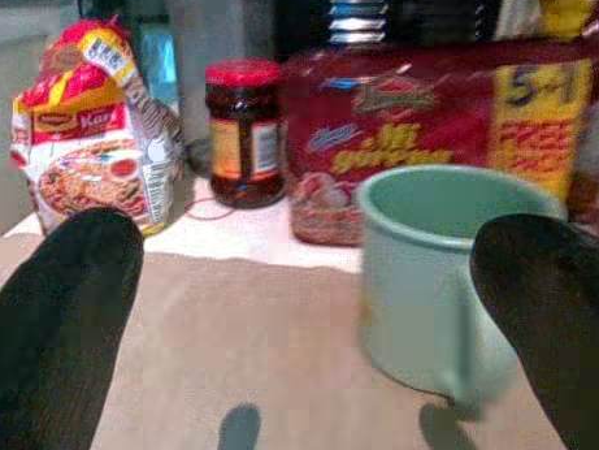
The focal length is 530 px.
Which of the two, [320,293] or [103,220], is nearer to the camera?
[103,220]

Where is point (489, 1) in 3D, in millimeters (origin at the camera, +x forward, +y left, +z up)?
(464, -167, 197)

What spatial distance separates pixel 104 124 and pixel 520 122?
263 millimetres

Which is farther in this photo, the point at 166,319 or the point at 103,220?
the point at 166,319

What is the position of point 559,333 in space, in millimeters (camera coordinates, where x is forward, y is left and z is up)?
(82, -38, -16)

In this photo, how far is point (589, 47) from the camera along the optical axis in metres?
0.300

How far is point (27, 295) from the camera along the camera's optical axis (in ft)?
0.218

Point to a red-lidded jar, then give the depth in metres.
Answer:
(244, 130), 0.378 metres

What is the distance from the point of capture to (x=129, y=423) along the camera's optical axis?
0.220 meters

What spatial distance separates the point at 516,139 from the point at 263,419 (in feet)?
0.684

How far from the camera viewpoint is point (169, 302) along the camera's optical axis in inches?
11.63

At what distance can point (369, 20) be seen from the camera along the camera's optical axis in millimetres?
480

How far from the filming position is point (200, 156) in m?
0.429

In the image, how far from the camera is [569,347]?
0.079 m

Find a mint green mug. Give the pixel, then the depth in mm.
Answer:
[437, 280], 210 mm

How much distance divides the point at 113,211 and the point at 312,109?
24.0cm

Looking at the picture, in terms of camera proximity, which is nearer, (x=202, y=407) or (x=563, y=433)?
(x=563, y=433)

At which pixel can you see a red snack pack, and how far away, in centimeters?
(424, 138), 31.2 centimeters

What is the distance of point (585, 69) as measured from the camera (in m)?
0.292

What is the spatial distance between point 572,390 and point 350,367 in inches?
6.93
